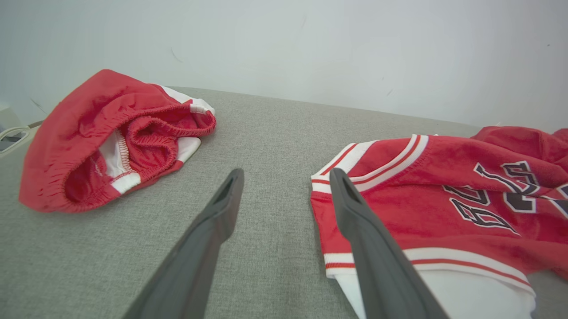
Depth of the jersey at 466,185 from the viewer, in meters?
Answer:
About 0.198 m
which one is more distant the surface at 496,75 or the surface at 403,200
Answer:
The surface at 496,75
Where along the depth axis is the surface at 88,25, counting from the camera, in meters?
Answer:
About 0.467 m
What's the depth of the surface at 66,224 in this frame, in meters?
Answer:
About 0.152 m
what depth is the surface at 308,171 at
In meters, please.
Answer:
About 0.219 m
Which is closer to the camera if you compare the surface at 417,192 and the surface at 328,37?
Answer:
The surface at 417,192
